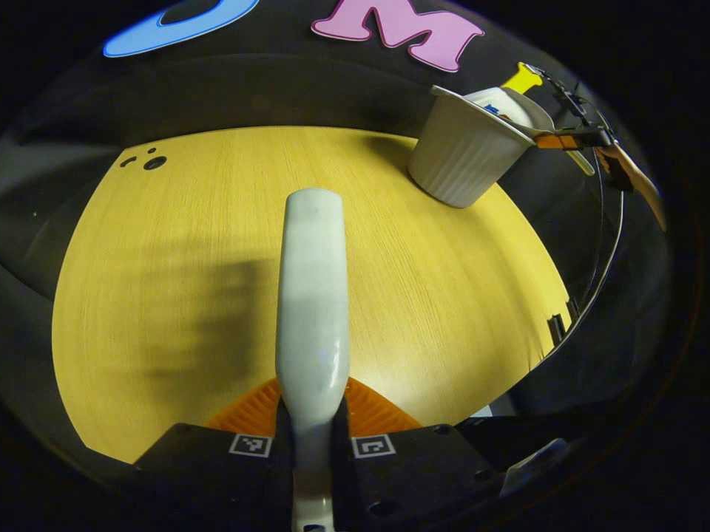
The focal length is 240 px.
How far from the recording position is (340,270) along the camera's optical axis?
124 mm

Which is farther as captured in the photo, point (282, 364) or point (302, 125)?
point (302, 125)

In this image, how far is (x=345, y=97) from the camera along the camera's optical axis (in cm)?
40.3

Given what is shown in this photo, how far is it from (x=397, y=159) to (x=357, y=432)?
1.824 feet

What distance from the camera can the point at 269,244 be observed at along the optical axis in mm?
277

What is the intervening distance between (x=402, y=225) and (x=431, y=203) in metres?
0.119

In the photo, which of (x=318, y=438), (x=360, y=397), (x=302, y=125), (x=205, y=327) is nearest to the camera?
(x=318, y=438)

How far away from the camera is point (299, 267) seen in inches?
4.62

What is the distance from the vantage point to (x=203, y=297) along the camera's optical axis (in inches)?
8.48

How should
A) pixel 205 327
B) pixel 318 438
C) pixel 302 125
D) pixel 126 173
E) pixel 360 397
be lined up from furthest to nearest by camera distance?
pixel 302 125 > pixel 126 173 > pixel 205 327 > pixel 360 397 > pixel 318 438

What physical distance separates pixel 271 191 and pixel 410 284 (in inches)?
10.06

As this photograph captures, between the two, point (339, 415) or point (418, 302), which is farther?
point (418, 302)

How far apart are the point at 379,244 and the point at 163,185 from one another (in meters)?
0.367

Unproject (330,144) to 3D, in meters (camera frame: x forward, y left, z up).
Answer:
(0.452, 0.041, 0.300)

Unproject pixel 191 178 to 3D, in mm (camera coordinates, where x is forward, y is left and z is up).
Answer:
(297, 260, 170)

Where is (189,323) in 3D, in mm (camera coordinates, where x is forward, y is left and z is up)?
(195, 169, -69)

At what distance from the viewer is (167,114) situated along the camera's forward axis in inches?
10.55

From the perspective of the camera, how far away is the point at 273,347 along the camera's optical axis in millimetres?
214

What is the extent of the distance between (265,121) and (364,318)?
0.512 meters

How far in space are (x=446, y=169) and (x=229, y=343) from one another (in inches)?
17.52

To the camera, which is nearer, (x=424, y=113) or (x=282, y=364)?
(x=282, y=364)

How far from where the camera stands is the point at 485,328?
12.48 inches

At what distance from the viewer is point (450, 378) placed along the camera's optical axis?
25.7 centimetres
